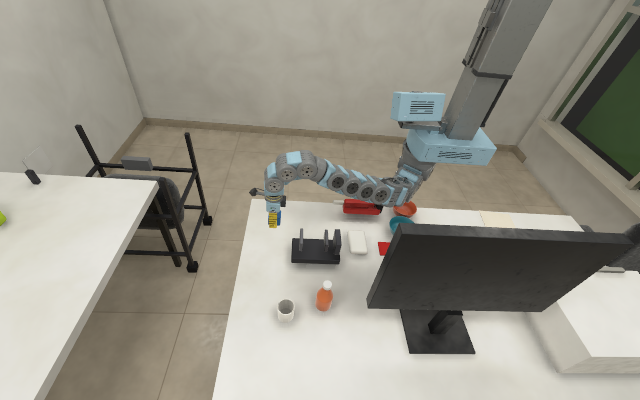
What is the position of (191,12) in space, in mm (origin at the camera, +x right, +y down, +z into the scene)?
(-1140, -1664, 2629)

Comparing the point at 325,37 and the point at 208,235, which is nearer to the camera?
the point at 208,235

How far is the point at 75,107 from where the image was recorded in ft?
7.49

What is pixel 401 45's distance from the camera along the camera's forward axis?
2.87 m

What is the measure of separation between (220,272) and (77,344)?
2.826 feet

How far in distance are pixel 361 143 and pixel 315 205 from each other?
2116 mm

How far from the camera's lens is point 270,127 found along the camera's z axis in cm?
343.6

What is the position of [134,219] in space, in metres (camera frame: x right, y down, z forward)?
(-0.897, 0.094, 1.433)

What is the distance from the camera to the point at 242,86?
3.10 m

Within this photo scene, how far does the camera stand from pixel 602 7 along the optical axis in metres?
2.69

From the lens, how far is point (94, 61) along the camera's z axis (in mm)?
2465

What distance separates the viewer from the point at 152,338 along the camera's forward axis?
177.2cm

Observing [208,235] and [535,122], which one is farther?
[535,122]

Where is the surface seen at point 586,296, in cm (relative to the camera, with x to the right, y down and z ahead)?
(104.8, 38.0, 116.5)

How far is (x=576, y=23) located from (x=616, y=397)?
10.514ft

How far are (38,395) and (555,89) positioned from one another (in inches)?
176.61

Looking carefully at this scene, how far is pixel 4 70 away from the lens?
5.637 feet

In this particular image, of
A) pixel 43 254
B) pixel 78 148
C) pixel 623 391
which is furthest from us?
pixel 78 148

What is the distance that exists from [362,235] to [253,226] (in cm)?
54.4

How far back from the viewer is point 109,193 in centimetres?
153.7

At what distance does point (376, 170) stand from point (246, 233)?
81.19 inches

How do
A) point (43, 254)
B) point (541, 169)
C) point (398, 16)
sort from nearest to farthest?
point (43, 254), point (398, 16), point (541, 169)

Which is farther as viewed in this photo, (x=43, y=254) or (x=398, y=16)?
(x=398, y=16)
